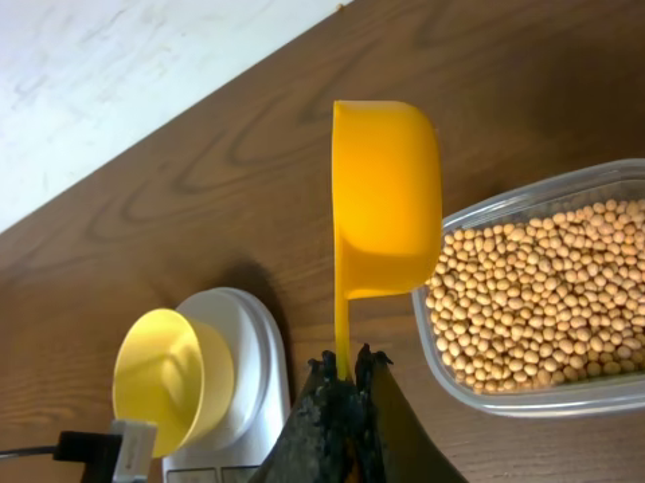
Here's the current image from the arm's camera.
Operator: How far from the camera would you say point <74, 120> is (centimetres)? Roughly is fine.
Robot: about 56 cm
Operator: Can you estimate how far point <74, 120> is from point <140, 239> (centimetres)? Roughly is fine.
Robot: about 17 cm
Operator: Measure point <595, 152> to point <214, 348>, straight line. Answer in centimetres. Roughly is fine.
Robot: about 32 cm
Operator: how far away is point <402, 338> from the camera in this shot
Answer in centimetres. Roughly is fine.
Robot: about 34 cm
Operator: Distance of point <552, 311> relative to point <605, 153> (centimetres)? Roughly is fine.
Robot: about 13 cm
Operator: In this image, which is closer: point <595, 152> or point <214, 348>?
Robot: point <595, 152>
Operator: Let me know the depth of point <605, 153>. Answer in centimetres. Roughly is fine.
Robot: about 29 cm
